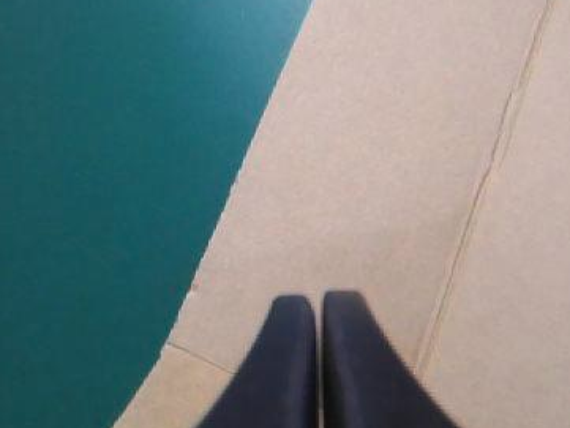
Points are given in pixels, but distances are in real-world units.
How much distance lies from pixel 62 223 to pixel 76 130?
53 mm

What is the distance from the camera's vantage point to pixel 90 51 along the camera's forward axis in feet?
1.455

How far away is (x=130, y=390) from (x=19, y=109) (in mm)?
184

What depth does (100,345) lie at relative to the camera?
381 millimetres

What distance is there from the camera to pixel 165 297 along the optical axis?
1.226ft

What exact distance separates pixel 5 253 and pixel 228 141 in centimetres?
13.8

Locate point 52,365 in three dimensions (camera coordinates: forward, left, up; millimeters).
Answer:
(389, 111, -72)

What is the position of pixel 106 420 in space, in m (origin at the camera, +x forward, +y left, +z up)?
(0.367, 0.080, -0.093)

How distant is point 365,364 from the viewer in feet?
0.311

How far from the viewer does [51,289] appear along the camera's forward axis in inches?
15.89

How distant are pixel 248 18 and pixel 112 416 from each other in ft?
0.673

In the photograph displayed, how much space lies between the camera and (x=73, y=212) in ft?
1.355

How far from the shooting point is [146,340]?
0.371 metres

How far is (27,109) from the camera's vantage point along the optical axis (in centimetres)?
45.0

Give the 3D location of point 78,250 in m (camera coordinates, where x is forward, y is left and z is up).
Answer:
(0.404, 0.105, -0.018)

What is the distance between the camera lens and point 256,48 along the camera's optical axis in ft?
1.295

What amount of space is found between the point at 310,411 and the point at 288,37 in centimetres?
31.4

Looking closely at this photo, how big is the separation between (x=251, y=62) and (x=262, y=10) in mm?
30
